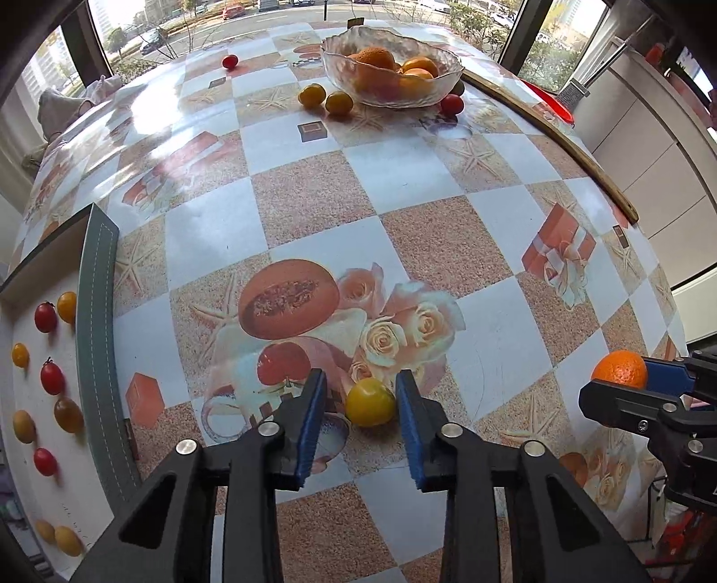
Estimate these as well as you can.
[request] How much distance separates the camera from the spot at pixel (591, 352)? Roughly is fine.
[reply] About 0.14 metres
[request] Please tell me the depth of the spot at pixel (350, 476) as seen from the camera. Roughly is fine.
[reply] About 0.12 metres
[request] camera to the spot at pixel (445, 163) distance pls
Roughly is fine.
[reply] About 0.18 metres
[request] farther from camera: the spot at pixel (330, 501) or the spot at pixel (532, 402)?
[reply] The spot at pixel (532, 402)
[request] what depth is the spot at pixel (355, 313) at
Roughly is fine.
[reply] About 0.14 metres
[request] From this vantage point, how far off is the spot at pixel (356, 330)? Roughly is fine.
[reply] About 0.14 metres
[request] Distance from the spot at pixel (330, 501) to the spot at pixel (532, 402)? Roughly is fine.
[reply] About 0.12 metres
